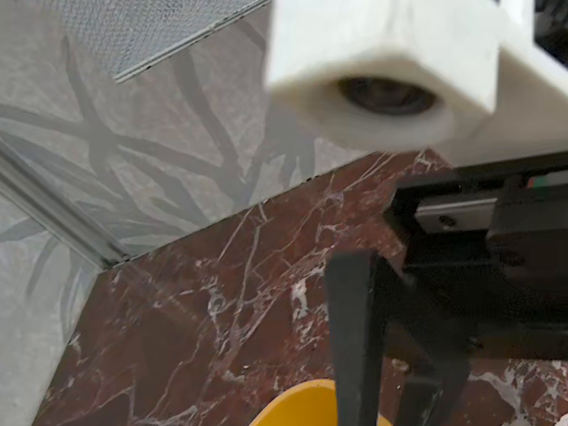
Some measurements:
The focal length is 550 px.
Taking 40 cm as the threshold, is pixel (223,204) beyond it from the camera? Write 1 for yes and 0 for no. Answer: 1
